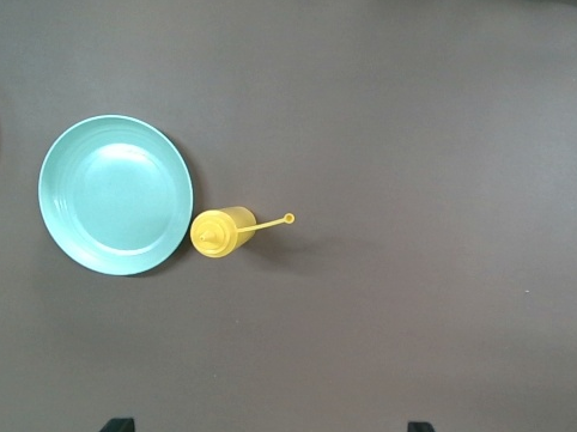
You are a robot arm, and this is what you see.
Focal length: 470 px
[request] If I poke the mint-green plate seen at (115, 182) on its left side, will it slide toward the centre of the photo?
[reply] yes
[request] Between the mint-green plate seen at (115, 182) and the image centre, which has the larger pixel x-coordinate, the centre or the object?
[reply] the centre
